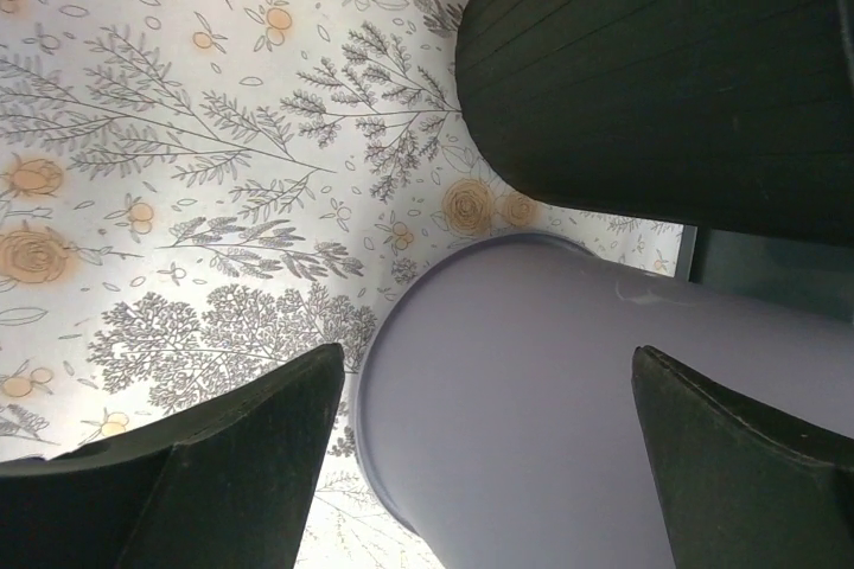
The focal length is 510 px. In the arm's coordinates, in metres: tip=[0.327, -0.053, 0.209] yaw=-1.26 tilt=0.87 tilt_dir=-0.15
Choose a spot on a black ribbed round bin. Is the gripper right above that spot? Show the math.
Black ribbed round bin: pixel (784, 119)
Spot straight below the gripper: (345, 285)
Error right in the picture ≈ 0.071 m
Error up in the picture ≈ 0.068 m
Picture right, in the arm's axes = (cos(yaw), sin(yaw)) = (cos(-1.26), sin(-1.26)) = (0.306, -0.952)
Picture up, in the arm's axes = (-sin(yaw), cos(yaw)) = (0.952, 0.306)
Move = error right × picture right + error up × picture up = 0.071 × (0.306, -0.952) + 0.068 × (0.952, 0.306) = (0.086, -0.047) m
New position = tip + move = (0.327, -0.053) + (0.086, -0.047) = (0.413, -0.100) m
Length of the move = √(0.086² + (-0.047)²) = 0.098 m
Lined up (within 0.02 m)? 0.098 ≥ 0.02, so no
